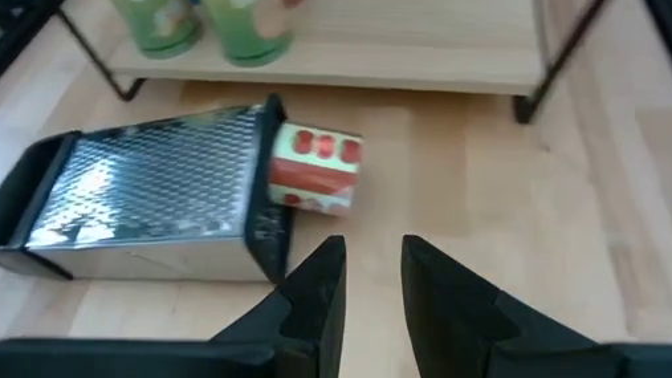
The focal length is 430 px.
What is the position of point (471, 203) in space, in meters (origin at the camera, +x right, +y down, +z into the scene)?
(0.104, 0.011, 0.333)

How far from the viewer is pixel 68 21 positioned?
0.36 metres

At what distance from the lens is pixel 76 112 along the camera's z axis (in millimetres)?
445

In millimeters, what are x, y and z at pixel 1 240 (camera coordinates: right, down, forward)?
(-257, 40, 325)

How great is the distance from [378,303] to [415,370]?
4.9 cm

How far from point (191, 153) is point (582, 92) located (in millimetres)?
342

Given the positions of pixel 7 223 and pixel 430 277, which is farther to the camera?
pixel 7 223

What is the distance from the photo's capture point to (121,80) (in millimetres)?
459

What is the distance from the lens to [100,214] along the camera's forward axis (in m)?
0.29

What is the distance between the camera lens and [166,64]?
39.8 centimetres

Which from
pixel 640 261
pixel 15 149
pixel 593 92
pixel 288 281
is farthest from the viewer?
pixel 15 149

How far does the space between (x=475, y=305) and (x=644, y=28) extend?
1.619ft

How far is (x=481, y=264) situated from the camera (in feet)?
1.00

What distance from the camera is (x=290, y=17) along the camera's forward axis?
42.0 cm

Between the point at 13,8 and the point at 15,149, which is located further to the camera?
the point at 13,8

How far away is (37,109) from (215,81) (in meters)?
0.20

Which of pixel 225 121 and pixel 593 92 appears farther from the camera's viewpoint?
pixel 593 92

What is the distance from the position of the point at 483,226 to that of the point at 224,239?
0.19 metres

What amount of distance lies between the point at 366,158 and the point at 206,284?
16.4cm

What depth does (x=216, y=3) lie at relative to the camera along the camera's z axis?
0.33m

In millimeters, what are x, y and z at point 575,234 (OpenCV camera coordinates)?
(173, 32, 310)

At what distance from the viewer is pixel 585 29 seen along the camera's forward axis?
0.29m

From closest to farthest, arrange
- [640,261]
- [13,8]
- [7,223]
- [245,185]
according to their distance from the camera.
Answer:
[245,185] < [640,261] < [7,223] < [13,8]
